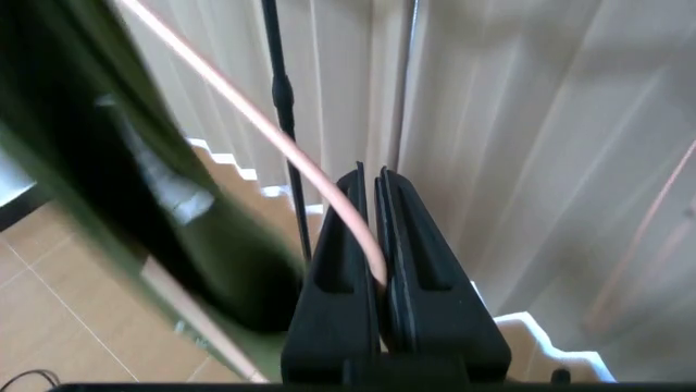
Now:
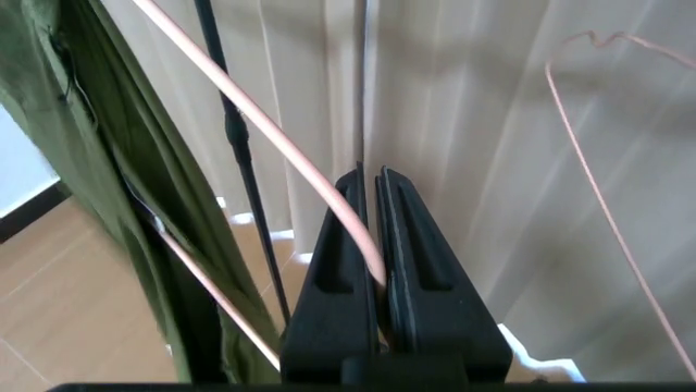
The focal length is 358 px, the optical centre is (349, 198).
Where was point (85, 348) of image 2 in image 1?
[121, 302]
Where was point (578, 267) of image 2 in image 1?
[613, 258]
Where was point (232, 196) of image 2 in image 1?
[264, 168]
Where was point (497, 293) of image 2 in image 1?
[524, 280]
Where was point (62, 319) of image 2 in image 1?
[101, 274]
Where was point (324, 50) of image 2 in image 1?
[370, 20]
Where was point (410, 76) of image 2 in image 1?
[458, 49]
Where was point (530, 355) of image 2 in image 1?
[554, 346]
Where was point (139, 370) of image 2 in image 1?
[170, 327]
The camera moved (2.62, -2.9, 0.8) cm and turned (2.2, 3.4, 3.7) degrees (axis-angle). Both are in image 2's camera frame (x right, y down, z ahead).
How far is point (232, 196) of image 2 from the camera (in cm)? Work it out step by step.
Match in image 1: (264, 168)
Lens distortion: small
With the camera's turn undone = (264, 168) rotated by (-2.2, -3.4, -3.7) degrees = (240, 188)
Disparity in x = 240 - 232 = 8 px, too small to triangulate
Estimated depth: about 124.2 cm
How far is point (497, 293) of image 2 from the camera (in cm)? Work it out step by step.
Match in image 1: (524, 280)
Lens distortion: small
With the camera's turn undone = (524, 280) rotated by (-2.2, -3.4, -3.7) degrees = (505, 282)
Disparity in y = 282 - 293 = -11 px
Pixels from centre = 282 - 198 = 84 px
Depth = (focal length * move down - pixels from centre * move ahead) / disparity = (358 * (-2.9) - 84 * 0.8) / (-11) = (-1038.2 - 67.2) / (-11) = -1105.4 / (-11) = 100.5 cm
